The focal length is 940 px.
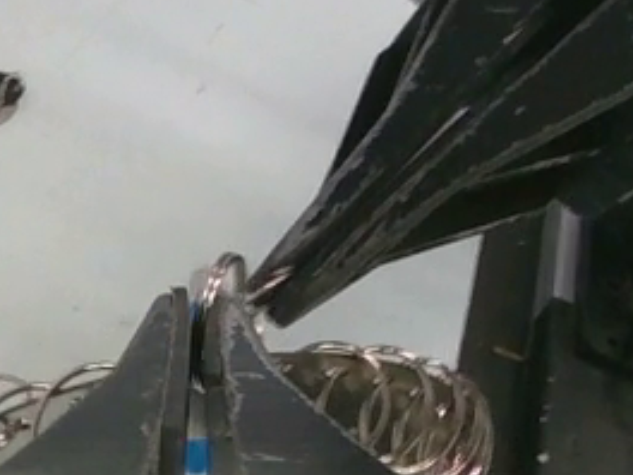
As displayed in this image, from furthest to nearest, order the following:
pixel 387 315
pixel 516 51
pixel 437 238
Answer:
pixel 387 315, pixel 437 238, pixel 516 51

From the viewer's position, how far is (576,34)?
16.1cm

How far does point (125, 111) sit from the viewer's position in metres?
0.46

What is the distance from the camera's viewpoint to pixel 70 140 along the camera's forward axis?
16.88 inches

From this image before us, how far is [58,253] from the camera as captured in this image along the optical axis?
0.38m

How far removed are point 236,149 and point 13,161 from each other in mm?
113

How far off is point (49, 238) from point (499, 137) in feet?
0.87

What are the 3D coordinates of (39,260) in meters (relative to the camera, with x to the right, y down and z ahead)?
(-0.114, 0.009, 0.376)

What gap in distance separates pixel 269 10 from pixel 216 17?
0.04 metres

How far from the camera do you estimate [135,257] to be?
396 mm

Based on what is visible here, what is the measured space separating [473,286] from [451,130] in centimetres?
31.5

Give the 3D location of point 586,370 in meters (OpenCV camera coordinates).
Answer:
(0.121, 0.060, 0.447)

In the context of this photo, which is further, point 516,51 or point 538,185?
point 538,185

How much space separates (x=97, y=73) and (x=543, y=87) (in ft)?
1.13

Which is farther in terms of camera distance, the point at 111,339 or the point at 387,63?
the point at 111,339

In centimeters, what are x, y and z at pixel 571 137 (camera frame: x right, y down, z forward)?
(5.1, -2.1, 19.7)

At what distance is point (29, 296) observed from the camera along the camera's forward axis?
362 millimetres

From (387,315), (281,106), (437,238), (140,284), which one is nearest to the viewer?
(437,238)

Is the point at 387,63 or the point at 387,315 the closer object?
the point at 387,63

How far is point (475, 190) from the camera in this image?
20.7cm

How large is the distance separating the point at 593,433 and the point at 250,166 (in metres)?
0.20

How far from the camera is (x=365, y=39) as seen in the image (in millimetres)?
581

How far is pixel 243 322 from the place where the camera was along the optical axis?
0.422ft
